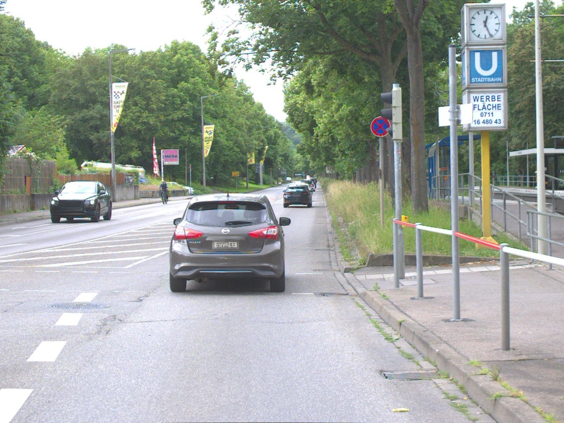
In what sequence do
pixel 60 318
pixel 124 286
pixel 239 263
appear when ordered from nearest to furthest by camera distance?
pixel 60 318
pixel 239 263
pixel 124 286

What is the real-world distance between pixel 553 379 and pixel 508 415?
1230 mm

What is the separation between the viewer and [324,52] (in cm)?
3699

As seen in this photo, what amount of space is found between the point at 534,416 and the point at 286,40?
27453 millimetres

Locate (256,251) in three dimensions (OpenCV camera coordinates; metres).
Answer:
(-0.37, 0.57, 17.41)

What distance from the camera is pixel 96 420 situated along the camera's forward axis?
8313mm

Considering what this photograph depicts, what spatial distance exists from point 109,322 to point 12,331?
1.48 metres

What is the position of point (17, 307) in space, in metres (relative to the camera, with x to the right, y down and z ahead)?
(-3.56, 1.28, 16.18)

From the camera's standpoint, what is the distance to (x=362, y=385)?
32.5ft

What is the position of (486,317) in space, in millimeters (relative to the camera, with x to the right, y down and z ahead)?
(2310, 1192, 13698)

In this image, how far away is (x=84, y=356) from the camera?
11384 millimetres

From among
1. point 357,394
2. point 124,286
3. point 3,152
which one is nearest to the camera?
point 357,394

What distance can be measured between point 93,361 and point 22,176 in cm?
5122

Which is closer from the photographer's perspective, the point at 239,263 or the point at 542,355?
the point at 542,355

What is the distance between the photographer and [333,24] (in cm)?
3506

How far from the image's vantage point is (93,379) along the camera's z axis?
10.0m

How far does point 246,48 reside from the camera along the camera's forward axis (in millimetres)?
37399

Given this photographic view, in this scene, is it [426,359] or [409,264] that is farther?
[409,264]

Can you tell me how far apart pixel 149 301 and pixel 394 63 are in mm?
20178

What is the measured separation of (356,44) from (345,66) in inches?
355

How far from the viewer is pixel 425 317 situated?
14.0 m

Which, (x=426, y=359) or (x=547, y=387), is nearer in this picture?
(x=547, y=387)

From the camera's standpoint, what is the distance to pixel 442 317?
13.9 metres
